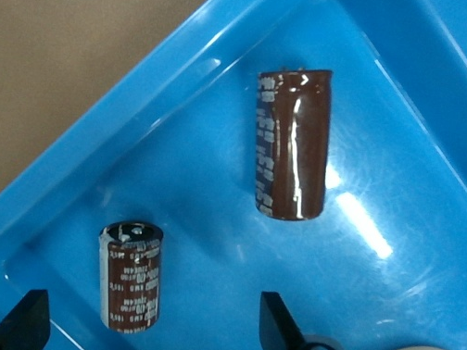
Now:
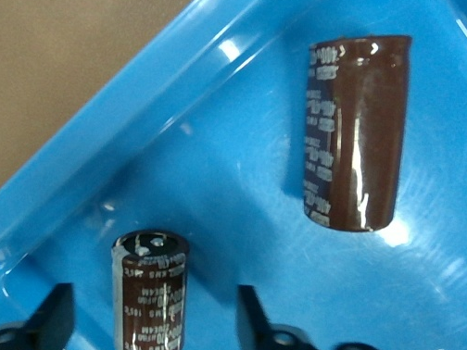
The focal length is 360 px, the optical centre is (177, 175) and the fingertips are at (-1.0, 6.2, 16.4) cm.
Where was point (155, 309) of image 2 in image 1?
[135, 284]
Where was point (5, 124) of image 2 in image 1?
[8, 132]
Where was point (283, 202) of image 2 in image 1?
[240, 197]
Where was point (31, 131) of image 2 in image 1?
[31, 138]
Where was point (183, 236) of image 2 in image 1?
[158, 225]
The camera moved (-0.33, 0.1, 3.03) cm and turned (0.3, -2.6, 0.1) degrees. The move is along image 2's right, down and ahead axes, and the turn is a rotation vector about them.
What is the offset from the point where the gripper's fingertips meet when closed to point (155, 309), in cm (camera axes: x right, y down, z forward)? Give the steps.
In image 1: (135, 284)
Lens distortion: small
With the camera's turn undone = (135, 284) rotated by (-0.3, 2.6, -0.1) degrees = (152, 286)
Disparity in y = 286 - 309 = -23 px
Pixels from centre = 286 - 175 = 111 px
Depth = (focal length × move down - pixels from centre × move ahead) / disparity = (360 × 0.1 - 111 × 3.03) / (-23) = (36 - 336.33) / (-23) = -300.33 / (-23) = 13.1 cm
Right of the camera = (x - centre x) × depth / focal length = (155 - 177) × 13.1 / 360 = -0.8 cm
Down from the camera = (y - centre y) × depth / focal length = (309 - 175) × 13.1 / 360 = 4.9 cm
Offset = (right, down, depth) - fingertips = (-0.8, 4.9, 13.1) - (-1.0, 6.2, 16.4) = (0.2, -1.3, -3.3) cm
Is that point where the fingertips would close? maybe
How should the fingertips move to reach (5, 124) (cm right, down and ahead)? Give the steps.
In image 1: (8, 132)
Lens distortion: small
With the camera's turn undone = (8, 132) rotated by (-0.3, 2.6, -0.1) degrees = (28, 135)
Disparity in x = 28 - 5 = 23 px
Pixels from centre = 28 - 177 = -149 px
Depth = (focal length × move right - pixels from centre × move ahead) / disparity = (360 × (-0.33) - (-149) × 3.03) / 23 = (-118.8 - (-451.47)) / 23 = 332.67 / 23 = 14.5 cm
Right of the camera = (x - centre x) × depth / focal length = (5 - 177) × 14.5 / 360 = -6.9 cm
Down from the camera = (y - centre y) × depth / focal length = (124 - 175) × 14.5 / 360 = -2.1 cm
Offset = (right, down, depth) - fingertips = (-6.9, -2.1, 14.5) - (-1.0, 6.2, 16.4) = (-5.9, -8.3, -1.9) cm
Is that point where the fingertips would close? no
